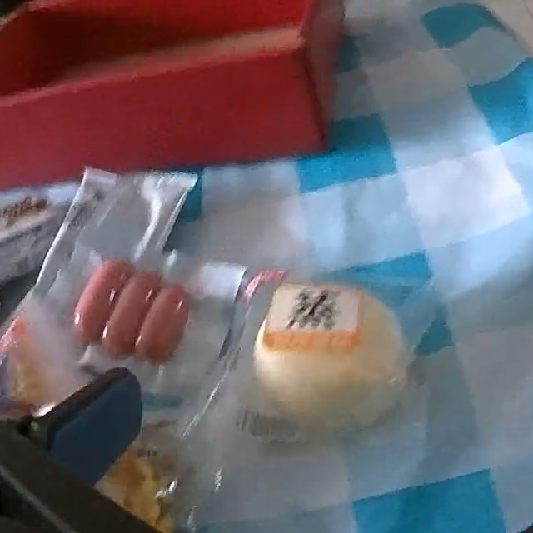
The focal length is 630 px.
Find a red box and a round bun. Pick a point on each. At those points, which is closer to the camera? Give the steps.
Red box: pixel (200, 62), depth ≈ 31.1 cm
Round bun: pixel (316, 389), depth ≈ 22.1 cm
Depths: 22.1 < 31.1
Answer: round bun
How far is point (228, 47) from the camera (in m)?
0.472
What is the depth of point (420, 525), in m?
0.214
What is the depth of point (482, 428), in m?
0.231
